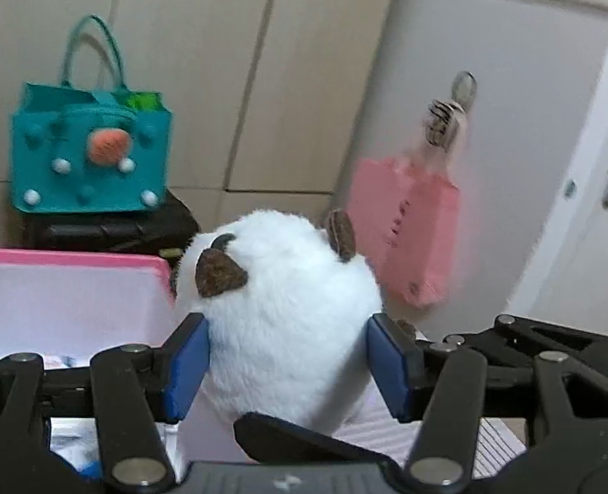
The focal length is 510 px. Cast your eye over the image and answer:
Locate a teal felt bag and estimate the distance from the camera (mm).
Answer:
(89, 155), 787 mm

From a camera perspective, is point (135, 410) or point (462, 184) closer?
point (135, 410)

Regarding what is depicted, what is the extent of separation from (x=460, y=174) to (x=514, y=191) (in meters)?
0.149

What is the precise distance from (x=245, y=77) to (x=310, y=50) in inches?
7.08

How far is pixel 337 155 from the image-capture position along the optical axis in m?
1.356

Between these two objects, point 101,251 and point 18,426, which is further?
point 101,251

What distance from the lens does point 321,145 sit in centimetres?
131.1

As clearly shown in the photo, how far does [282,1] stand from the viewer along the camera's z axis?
1040 millimetres

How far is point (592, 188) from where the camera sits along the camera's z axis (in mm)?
862

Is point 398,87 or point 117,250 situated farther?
point 398,87

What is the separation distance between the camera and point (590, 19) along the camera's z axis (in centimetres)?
73.9

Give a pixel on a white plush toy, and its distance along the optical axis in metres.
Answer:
(286,324), 0.137 metres

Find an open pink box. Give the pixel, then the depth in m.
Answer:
(34,256), 0.327 m

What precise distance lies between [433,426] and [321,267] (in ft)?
0.251

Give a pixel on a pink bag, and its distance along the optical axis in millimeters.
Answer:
[408,229], 1067 millimeters

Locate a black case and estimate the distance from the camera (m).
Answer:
(116,229), 0.876 m

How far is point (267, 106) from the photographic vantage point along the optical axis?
1.162 meters

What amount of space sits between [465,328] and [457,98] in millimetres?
496

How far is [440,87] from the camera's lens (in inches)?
42.91

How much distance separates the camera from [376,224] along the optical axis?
3.769 ft

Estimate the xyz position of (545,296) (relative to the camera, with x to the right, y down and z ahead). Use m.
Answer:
(0.498, 0.110, 0.962)

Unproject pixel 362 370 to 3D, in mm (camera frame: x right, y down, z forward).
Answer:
(17, 36, 144)
